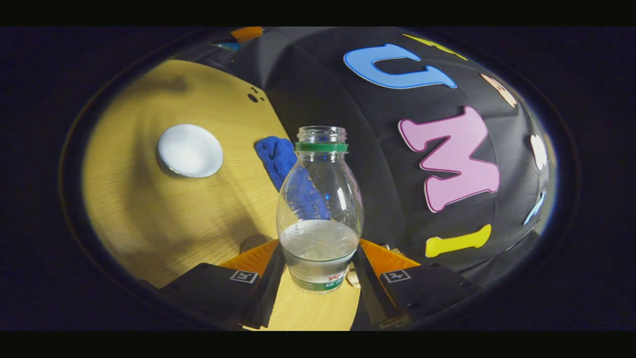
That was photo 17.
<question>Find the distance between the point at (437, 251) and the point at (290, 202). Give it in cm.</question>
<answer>82.6 cm</answer>
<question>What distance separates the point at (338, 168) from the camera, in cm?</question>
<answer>9.6 cm</answer>
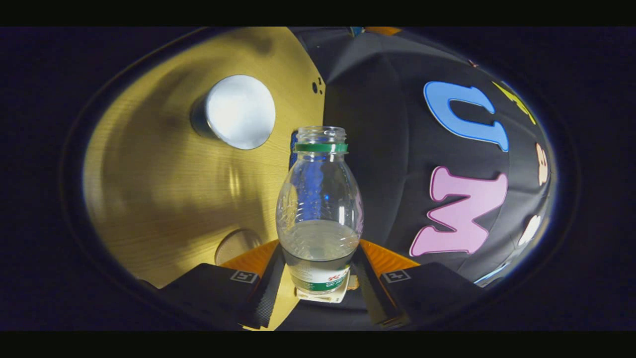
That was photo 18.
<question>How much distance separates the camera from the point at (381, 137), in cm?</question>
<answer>44.8 cm</answer>
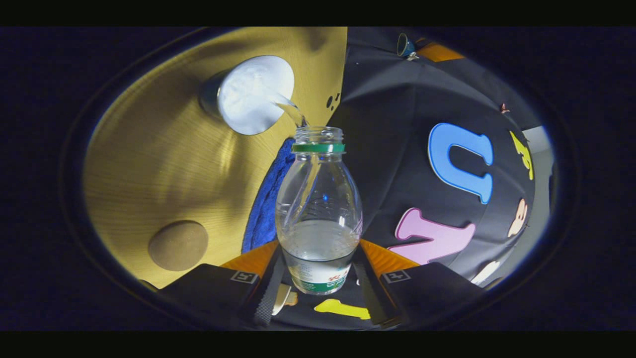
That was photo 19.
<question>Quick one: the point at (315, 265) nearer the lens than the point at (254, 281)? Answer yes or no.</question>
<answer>no</answer>
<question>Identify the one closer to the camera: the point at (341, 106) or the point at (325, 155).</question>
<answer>the point at (325, 155)</answer>
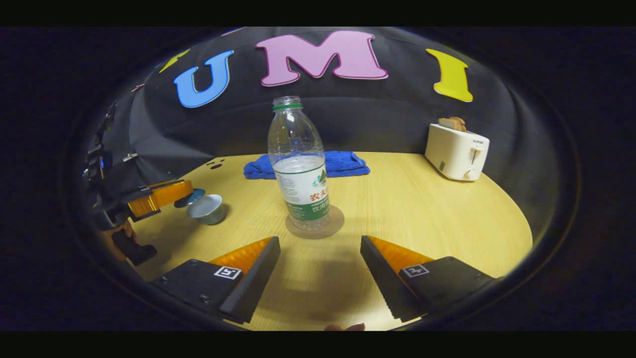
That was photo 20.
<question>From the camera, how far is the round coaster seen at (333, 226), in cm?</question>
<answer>24.2 cm</answer>
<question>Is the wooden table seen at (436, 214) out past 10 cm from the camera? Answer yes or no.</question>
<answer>yes</answer>
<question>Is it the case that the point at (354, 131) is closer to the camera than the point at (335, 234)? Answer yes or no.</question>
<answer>no</answer>
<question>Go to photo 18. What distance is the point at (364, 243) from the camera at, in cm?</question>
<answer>12.3 cm</answer>
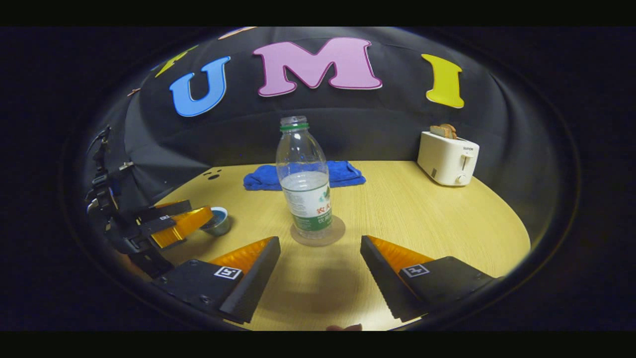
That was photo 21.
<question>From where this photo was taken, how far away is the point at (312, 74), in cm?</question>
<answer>40.9 cm</answer>
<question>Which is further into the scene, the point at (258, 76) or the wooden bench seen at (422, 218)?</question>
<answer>the point at (258, 76)</answer>
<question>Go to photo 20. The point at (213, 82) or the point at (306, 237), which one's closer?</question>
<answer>the point at (306, 237)</answer>
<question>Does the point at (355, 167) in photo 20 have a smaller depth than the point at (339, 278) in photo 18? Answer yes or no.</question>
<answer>no</answer>
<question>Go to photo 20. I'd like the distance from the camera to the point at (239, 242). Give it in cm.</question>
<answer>21.6 cm</answer>
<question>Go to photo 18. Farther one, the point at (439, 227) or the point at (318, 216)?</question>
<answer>the point at (439, 227)</answer>
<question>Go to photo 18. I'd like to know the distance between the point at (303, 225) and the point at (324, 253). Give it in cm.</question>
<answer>2.8 cm</answer>
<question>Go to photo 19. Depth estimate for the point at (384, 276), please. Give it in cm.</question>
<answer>6.9 cm</answer>
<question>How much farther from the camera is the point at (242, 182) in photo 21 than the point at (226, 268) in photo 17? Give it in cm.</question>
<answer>42.3 cm</answer>
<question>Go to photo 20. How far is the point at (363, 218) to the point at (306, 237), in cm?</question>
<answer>10.4 cm</answer>
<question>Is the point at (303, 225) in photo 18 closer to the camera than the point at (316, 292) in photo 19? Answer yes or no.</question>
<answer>yes</answer>
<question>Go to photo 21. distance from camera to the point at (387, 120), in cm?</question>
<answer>52.0 cm</answer>
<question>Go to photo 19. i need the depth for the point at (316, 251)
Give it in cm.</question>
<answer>9.7 cm</answer>
